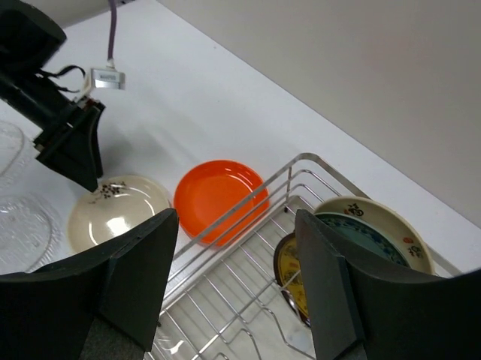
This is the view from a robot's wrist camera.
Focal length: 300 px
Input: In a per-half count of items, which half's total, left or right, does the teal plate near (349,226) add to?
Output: Right.
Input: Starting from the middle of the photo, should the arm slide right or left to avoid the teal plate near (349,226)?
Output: Left.
